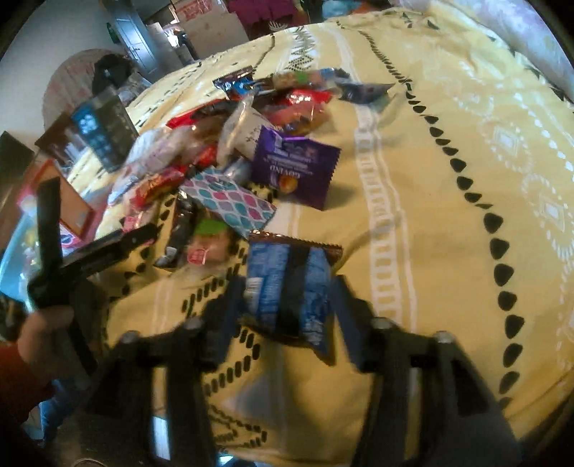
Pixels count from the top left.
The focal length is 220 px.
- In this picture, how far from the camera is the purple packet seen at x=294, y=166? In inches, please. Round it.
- 7 in or so.
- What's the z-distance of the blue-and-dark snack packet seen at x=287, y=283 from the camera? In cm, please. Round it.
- It's roughly 11 cm from the lens.
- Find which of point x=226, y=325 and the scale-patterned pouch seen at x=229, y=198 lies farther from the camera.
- The scale-patterned pouch seen at x=229, y=198 is further.
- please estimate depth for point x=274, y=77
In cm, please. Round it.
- The depth is 28 cm.
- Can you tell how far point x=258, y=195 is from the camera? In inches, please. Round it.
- Around 8 in.
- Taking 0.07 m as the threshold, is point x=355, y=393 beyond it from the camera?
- Yes.
